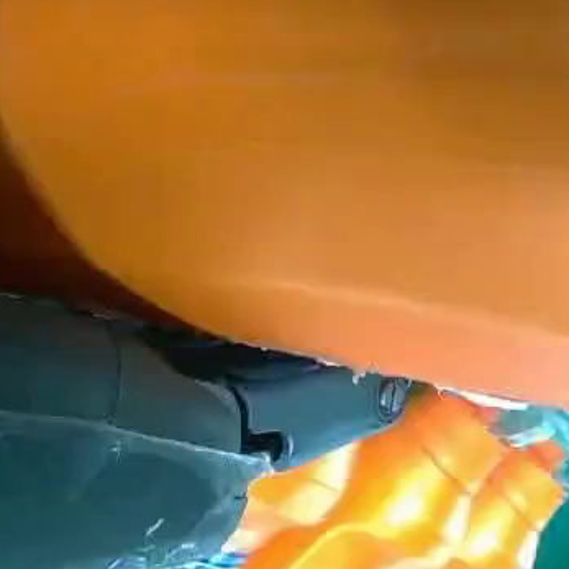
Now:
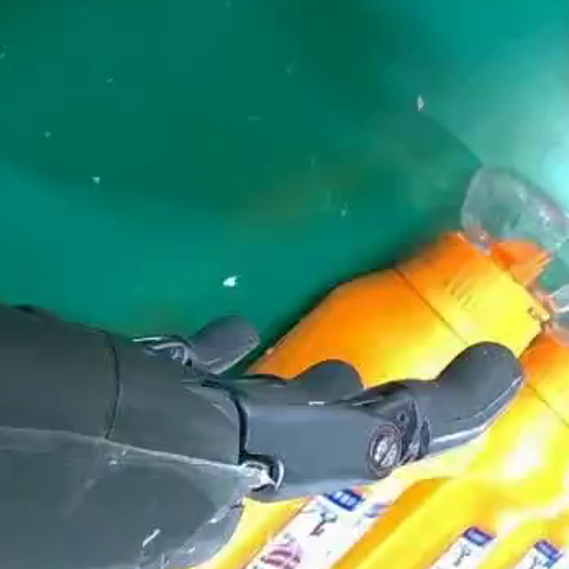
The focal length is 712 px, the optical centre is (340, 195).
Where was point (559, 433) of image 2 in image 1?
[442, 485]
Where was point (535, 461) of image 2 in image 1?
[416, 513]
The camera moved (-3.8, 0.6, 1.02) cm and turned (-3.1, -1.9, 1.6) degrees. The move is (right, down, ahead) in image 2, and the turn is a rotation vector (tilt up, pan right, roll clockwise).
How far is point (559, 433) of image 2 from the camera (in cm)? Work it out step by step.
Same point in image 1: (442, 485)
Lens distortion: small
With the camera's turn undone = (442, 485) rotated by (3.1, 1.9, -1.6) degrees = (471, 439)
Parallax in x = 471 - 559 = -88 px
Pixels from centre = 471 - 340 = 131 px
Depth = (focal length * move right - pixels from centre * move ahead) / parallax = (712 * (-3.8) - 131 * 1.02) / (-88) = (-2705.6 - 133.62) / (-88) = -2839.22 / (-88) = 32.3 cm
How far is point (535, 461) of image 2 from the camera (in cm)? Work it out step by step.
Same point in image 1: (416, 513)
Lens distortion: small
With the camera's turn undone = (416, 513) rotated by (3.1, 1.9, -1.6) degrees = (446, 467)
Parallax in x = 446 - 535 = -89 px
Pixels from centre = 446 - 340 = 106 px
Depth = (focal length * move right - pixels from centre * move ahead) / parallax = (712 * (-3.8) - 106 * 1.02) / (-89) = (-2705.6 - 108.12) / (-89) = -2813.72 / (-89) = 31.6 cm
